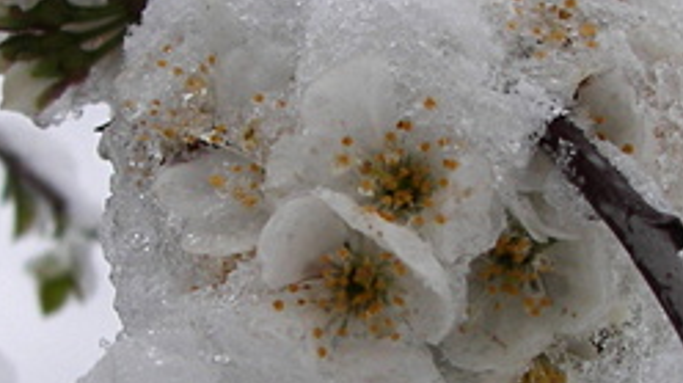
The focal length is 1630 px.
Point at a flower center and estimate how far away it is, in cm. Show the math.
Pixel: (353, 293)
Edges: (276, 307), (403, 271)
Size in the image = sqrt((403 - 276)^2 + (307 - 271)^2) = 132 px
Physical size ≈ 1.5 cm
Depth = focal length * physical size / size in the image = 1630 * 1.5 / 132 = 18.5 cm
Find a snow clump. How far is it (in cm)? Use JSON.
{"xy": [425, 202], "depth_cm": 18.2}
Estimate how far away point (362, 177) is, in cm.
18.2
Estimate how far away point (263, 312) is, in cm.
18.2
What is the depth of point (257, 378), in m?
0.187
